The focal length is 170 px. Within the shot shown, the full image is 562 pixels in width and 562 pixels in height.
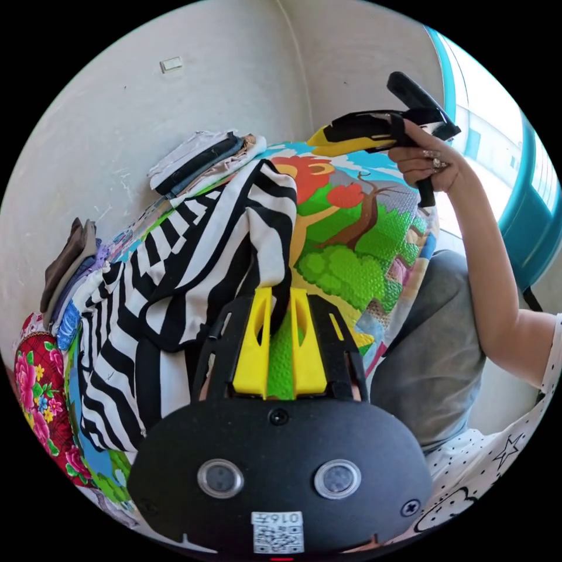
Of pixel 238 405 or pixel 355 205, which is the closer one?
pixel 238 405

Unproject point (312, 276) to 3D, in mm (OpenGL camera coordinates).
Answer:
(40, 13, -223)

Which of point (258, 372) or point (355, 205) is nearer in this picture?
point (258, 372)

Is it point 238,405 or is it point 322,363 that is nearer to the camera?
point 238,405

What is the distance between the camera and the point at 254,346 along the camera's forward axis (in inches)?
3.01

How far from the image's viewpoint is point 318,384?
0.198 ft

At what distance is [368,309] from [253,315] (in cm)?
15.3

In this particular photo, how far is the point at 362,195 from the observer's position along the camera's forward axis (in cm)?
29.2

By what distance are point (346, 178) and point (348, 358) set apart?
421mm

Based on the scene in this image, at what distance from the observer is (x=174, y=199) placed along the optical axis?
496mm

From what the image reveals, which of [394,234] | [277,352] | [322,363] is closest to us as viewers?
[322,363]

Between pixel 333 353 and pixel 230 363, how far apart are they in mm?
48

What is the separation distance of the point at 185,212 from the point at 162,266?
301 mm

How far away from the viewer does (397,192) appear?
28.1cm

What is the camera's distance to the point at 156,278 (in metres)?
0.236

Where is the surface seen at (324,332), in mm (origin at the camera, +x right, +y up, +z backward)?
(22, -25, -84)

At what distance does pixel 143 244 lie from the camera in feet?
1.348

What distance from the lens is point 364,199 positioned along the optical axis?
0.284 meters

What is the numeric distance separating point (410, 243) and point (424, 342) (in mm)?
165

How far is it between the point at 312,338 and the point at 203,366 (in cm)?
5.5

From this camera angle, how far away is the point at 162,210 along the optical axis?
0.577 metres

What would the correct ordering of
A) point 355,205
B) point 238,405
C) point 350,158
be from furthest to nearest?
point 350,158, point 355,205, point 238,405

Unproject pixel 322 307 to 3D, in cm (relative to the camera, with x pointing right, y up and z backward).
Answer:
(2.5, -1.4, -10.1)
